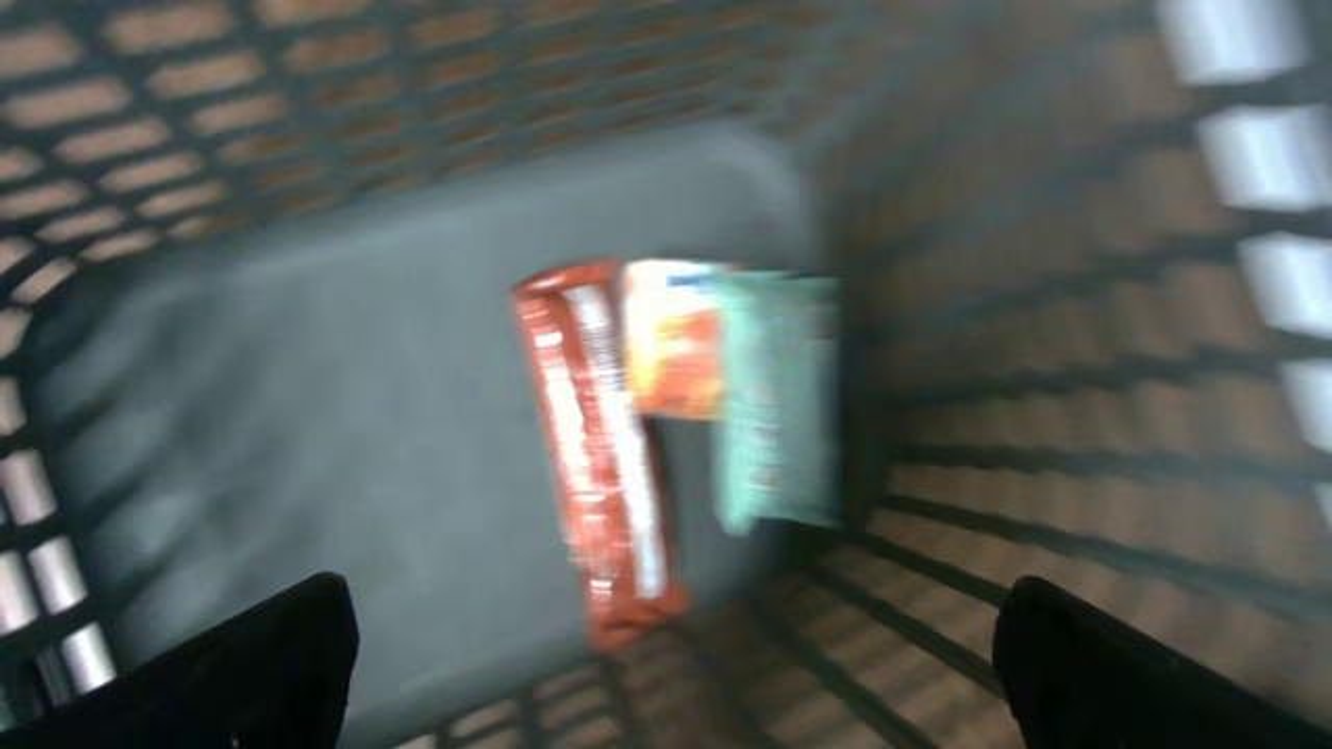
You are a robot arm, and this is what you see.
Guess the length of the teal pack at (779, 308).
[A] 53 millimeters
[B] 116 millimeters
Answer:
[B]
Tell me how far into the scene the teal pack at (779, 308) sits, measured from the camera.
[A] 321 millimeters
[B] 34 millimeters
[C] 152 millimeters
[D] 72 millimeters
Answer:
[A]
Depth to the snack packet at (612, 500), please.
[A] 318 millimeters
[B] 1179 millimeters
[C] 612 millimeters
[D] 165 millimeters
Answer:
[A]
